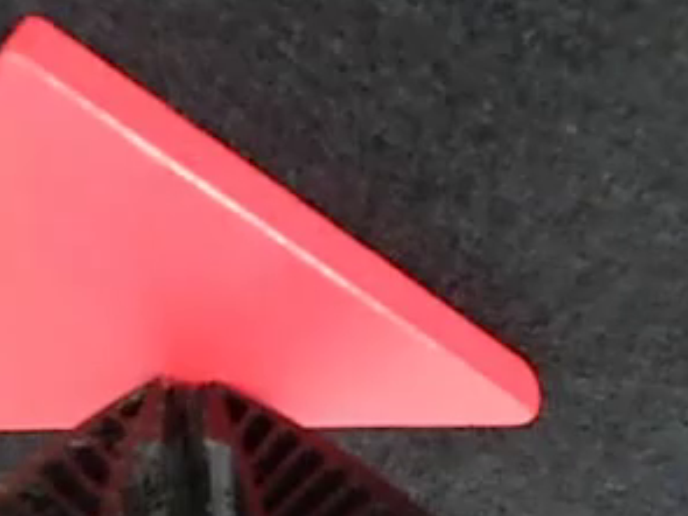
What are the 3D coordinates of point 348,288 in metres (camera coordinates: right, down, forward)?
(0.000, 0.003, 0.115)

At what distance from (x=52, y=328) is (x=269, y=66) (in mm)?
46

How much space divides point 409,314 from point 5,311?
0.160 ft

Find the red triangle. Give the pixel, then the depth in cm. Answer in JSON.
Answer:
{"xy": [141, 276], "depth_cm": 11.9}

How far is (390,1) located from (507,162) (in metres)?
0.020

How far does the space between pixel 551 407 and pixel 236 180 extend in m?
0.044

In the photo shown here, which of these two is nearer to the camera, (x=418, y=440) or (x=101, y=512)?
(x=101, y=512)

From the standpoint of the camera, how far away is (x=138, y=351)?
0.127 m

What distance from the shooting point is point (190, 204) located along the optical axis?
11.1cm

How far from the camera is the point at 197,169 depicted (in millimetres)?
110

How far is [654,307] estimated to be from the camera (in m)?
0.110

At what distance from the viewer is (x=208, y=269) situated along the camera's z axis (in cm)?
11.7

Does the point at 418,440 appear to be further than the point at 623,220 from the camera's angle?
Yes

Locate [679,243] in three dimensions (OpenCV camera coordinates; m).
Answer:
(0.033, -0.001, 0.105)

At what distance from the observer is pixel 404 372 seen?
12.0 centimetres

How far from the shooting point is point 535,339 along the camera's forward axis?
0.116 metres

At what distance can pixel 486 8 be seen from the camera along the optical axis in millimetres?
95
